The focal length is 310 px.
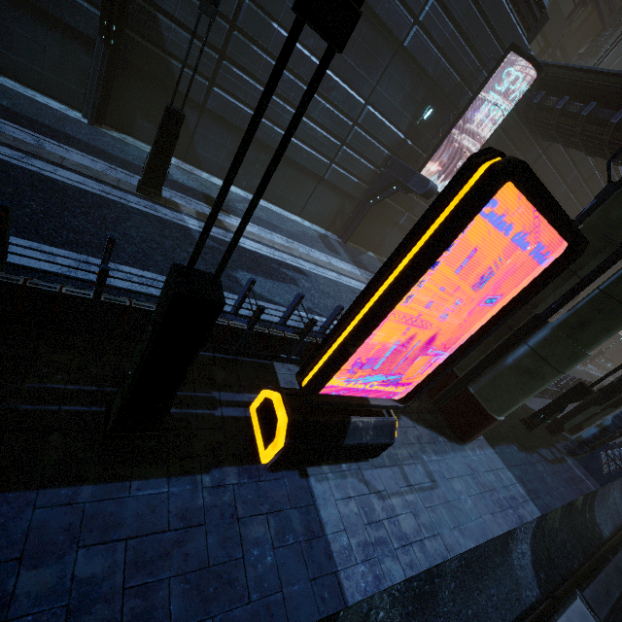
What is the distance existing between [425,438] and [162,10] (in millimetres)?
15038

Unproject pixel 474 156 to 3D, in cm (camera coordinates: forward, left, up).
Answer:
(296, -156, 146)

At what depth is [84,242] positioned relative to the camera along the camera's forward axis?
6.21 m

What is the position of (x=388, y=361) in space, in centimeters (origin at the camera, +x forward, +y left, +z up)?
(827, -206, -133)

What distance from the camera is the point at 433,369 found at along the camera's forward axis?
17.1 feet

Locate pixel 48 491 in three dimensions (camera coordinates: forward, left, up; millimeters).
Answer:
(3189, 2696, -1849)

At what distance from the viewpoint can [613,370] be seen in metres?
10.1

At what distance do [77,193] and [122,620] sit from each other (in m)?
8.09

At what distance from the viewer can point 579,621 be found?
20.8ft

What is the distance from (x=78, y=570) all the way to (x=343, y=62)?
16291 millimetres

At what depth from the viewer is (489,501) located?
279 inches

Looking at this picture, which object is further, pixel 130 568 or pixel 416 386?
pixel 416 386

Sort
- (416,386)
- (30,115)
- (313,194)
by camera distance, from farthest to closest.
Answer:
(313,194) > (30,115) > (416,386)

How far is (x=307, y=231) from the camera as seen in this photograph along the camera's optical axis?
1541 cm

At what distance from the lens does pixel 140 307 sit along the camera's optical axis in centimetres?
473

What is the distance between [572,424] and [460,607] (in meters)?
9.82

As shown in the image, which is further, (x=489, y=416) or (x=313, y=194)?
(x=313, y=194)

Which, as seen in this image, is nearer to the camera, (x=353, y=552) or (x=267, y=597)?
(x=267, y=597)

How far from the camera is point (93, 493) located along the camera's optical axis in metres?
3.38

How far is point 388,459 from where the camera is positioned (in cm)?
631

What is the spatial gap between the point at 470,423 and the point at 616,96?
15480 millimetres

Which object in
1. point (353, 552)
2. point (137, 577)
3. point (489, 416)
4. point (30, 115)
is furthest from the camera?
point (30, 115)

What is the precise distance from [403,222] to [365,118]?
21.8 ft
